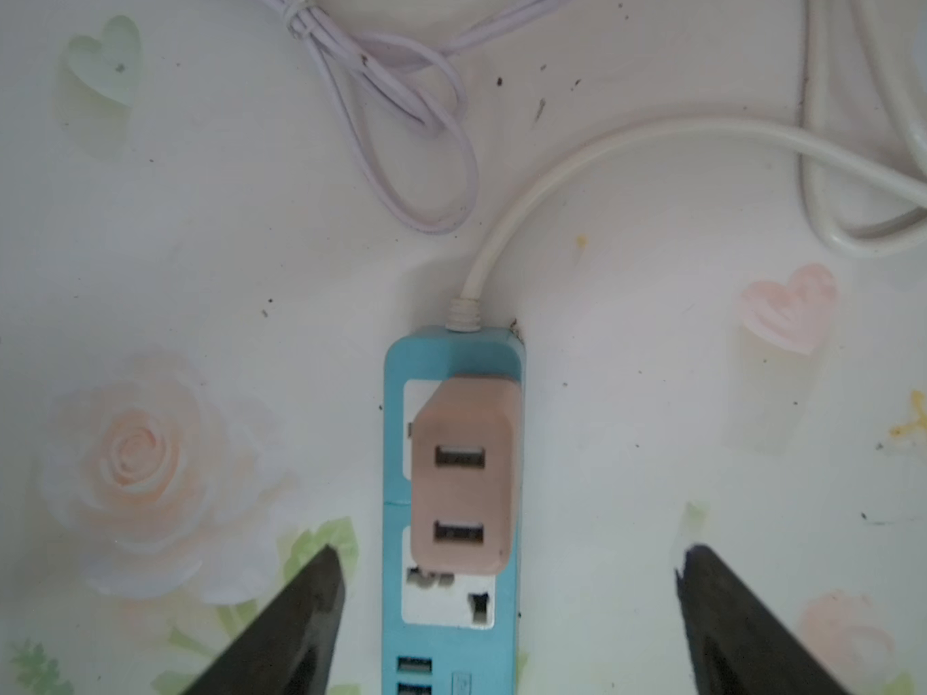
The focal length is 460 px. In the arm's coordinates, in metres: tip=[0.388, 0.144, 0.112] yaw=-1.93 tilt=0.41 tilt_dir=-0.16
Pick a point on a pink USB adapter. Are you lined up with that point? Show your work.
Pink USB adapter: pixel (465, 478)
Spot straight below the gripper: (524, 510)
Gap right in the picture: about -0.015 m
Gap up in the picture: about 0.008 m
Picture right, in the arm's axes = (cos(yaw), sin(yaw)) = (cos(-1.93), sin(-1.93)) = (-0.352, -0.936)
Picture up, in the arm's axes = (-sin(yaw), cos(yaw)) = (0.936, -0.352)
Move = gap right * picture right + gap up * picture up = -0.015 * (-0.352, -0.936) + 0.008 * (0.936, -0.352) = (0.013, 0.011) m
Target = tip + move = (0.388, 0.144) + (0.013, 0.011) = (0.401, 0.155) m
Length of the move = sqrt(0.013^2 + 0.011^2) = 0.017 m
Lined up (within 0.02 m)? 0.017 < 0.02, so yes
